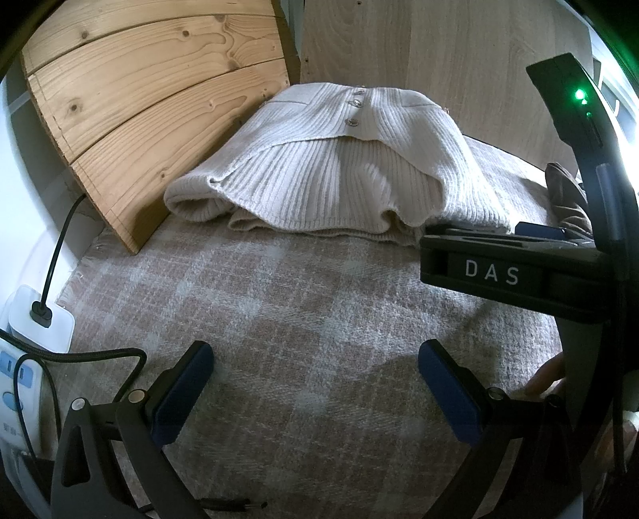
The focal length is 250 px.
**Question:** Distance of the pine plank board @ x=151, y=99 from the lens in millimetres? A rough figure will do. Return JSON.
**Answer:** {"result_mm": 142}

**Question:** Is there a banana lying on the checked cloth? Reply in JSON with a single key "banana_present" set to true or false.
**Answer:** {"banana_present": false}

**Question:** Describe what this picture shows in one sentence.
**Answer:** A wide-angle view past black gripper jaws shows a cream knitted garment lying on a checked grey-brown cloth, with wooden panels behind it and a power strip with cables at the left.

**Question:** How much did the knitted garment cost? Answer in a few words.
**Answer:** Can't tell from the photo.

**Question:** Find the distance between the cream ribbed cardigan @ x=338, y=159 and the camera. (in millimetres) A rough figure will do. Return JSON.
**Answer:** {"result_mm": 180}

